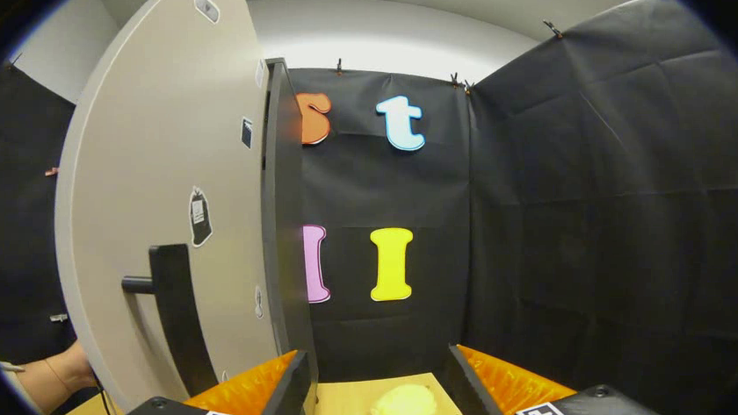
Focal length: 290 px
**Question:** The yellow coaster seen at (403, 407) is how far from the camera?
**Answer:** 19.2 inches.

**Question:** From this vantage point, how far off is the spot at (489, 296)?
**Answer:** 33.2 inches.

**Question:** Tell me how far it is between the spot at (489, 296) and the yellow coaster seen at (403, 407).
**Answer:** 20.3 inches.

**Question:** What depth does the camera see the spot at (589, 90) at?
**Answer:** 19.1 inches.

